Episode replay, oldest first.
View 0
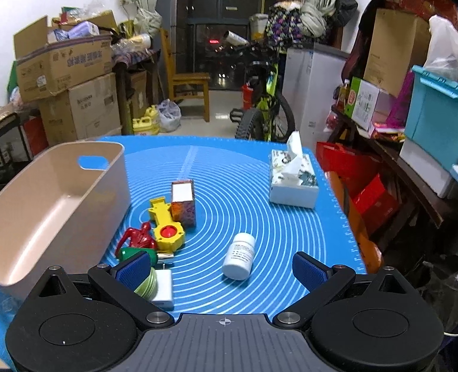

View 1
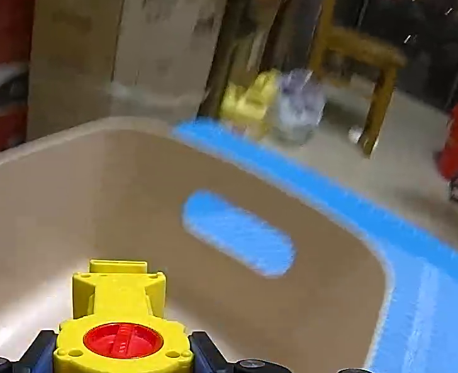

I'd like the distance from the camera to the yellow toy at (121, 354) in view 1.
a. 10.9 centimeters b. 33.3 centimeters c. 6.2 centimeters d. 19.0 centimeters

a.

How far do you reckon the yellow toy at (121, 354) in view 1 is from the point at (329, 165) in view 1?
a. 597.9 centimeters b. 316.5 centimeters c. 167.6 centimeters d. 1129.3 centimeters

c.

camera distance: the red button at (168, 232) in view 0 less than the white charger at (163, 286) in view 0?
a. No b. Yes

a.

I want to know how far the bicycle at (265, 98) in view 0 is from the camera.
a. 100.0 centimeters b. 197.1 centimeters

a.

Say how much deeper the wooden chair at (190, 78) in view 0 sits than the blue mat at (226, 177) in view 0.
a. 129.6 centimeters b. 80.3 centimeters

a.

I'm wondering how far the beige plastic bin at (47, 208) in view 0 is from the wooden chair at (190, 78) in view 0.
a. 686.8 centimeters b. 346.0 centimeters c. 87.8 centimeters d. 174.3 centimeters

d.

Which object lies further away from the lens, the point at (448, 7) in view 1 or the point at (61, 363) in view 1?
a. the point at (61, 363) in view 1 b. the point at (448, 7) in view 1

b.

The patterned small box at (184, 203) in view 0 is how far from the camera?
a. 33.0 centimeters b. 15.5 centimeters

a.

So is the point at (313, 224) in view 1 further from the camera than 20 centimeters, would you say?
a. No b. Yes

b.

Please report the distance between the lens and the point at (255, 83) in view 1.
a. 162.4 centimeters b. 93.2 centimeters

a.

